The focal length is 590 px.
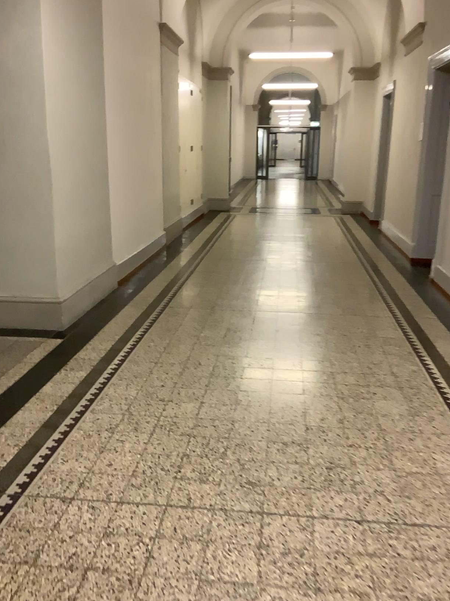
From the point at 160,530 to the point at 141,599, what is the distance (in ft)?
1.16

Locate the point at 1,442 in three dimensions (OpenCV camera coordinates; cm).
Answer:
(-111, 70, 295)

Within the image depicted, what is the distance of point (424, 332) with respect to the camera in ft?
15.3

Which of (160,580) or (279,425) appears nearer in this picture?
(160,580)

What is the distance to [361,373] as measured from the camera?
3.92 m

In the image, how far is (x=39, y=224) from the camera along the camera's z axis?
4534 millimetres

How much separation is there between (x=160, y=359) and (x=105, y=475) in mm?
1478

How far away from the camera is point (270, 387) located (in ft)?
12.1

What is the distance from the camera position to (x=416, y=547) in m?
2.24

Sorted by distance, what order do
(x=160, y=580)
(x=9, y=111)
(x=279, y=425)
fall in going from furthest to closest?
(x=9, y=111), (x=279, y=425), (x=160, y=580)

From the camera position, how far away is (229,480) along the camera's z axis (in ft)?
8.71

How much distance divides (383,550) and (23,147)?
3670 millimetres

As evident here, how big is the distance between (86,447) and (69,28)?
3417 mm

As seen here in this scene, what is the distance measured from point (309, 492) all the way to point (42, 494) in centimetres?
114

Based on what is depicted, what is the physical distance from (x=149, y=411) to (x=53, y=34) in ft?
9.84

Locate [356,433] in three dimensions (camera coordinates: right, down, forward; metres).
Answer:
(0.69, 0.70, 3.11)

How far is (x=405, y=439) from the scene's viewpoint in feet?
10.0

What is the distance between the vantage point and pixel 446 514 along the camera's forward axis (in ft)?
8.00

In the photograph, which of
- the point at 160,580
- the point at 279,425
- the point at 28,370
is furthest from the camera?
the point at 28,370

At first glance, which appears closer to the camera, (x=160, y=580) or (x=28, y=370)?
(x=160, y=580)

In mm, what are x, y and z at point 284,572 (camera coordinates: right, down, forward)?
(211, 958, 2105)

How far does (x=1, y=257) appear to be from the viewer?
15.2 feet

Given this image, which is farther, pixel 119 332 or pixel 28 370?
pixel 119 332
